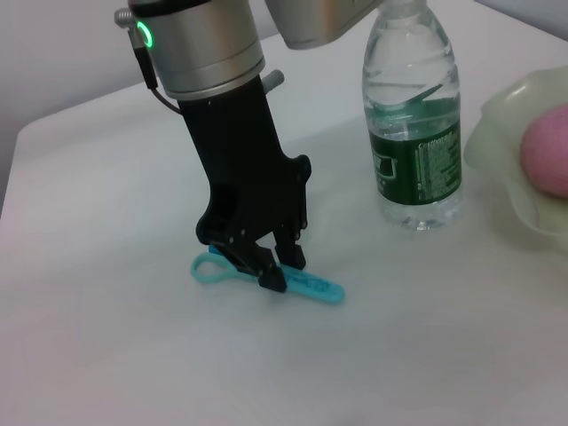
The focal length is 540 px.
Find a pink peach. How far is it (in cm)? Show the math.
Location: (550, 151)
Endpoints: (544, 114), (544, 193)
Apparent span = 193 − 114 = 79 px
True span ≈ 5.3 cm
Distance = focal length × true span / apparent span = 540 × 5.3 / 79 = 36.2 cm
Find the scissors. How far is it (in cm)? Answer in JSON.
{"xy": [306, 285], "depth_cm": 36.1}
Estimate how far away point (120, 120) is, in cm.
64.6
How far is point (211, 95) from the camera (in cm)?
27.0
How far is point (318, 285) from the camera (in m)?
0.360
